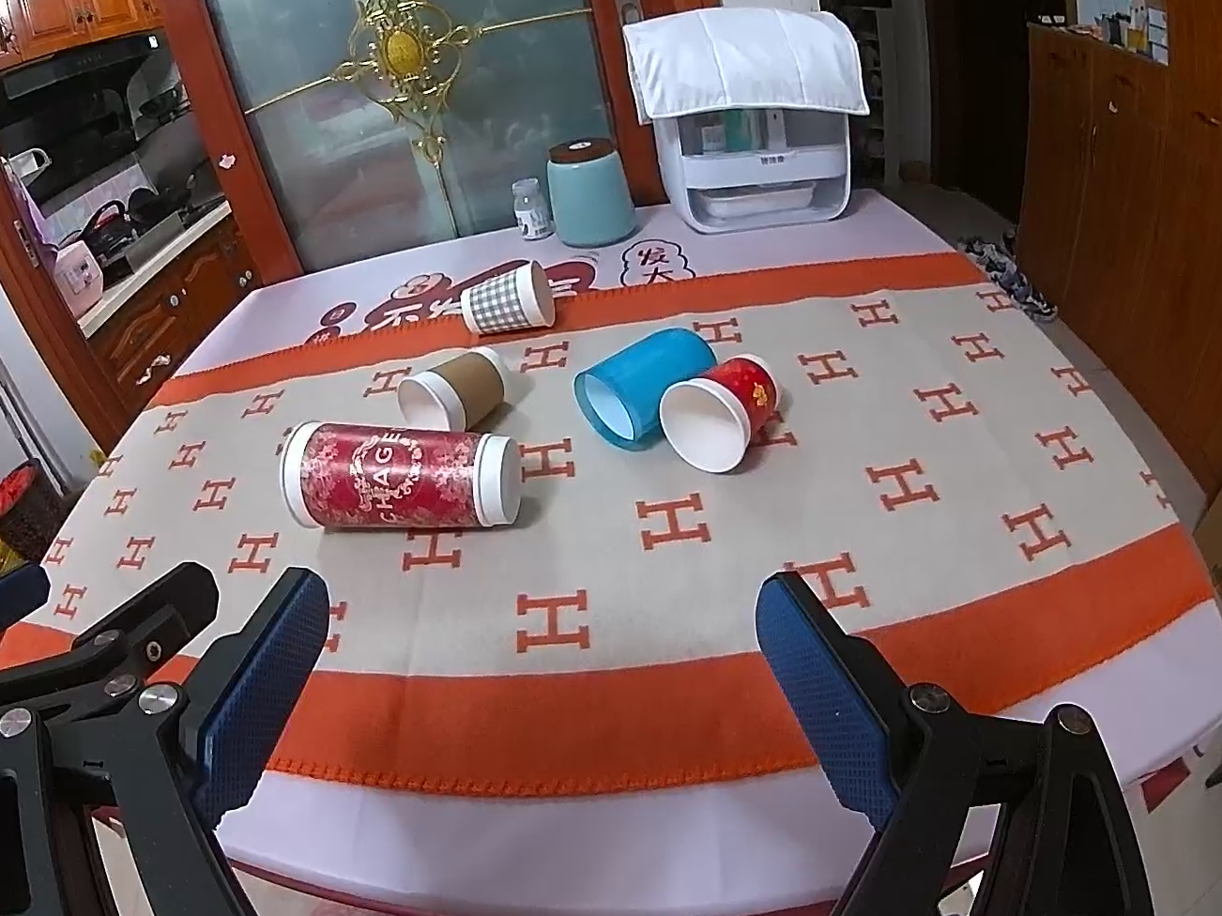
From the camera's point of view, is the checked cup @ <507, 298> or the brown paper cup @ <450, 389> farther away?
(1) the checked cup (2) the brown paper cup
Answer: 1
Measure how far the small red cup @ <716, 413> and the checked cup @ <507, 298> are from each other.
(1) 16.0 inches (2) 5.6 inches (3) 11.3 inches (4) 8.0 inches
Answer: 3
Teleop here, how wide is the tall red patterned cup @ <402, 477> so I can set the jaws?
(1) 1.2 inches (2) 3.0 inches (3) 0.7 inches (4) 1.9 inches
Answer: 2
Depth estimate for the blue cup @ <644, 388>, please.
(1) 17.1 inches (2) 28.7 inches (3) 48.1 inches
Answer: 1
